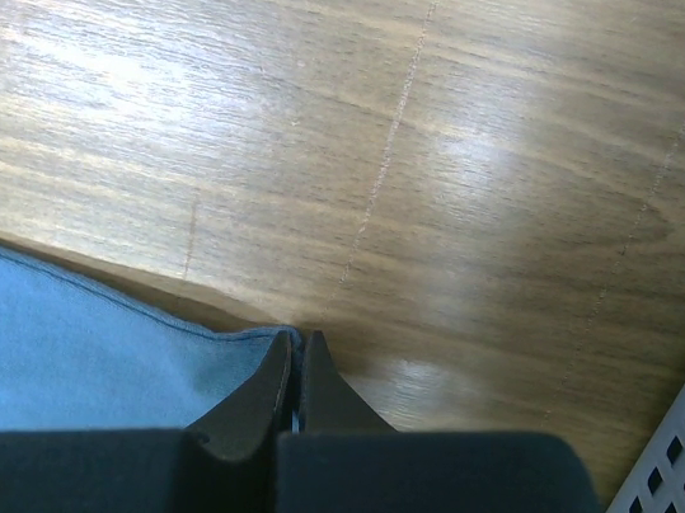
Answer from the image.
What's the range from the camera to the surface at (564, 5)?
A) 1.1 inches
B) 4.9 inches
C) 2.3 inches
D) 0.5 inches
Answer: B)
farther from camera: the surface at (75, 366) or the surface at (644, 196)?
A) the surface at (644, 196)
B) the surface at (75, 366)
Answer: B)
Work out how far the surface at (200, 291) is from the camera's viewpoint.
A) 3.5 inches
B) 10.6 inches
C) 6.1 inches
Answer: C)
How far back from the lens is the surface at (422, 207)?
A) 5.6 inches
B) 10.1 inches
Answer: A)
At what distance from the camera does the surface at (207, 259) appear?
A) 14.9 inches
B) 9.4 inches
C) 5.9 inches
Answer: C)
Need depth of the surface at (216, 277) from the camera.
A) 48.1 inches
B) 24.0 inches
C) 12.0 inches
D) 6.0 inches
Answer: D)
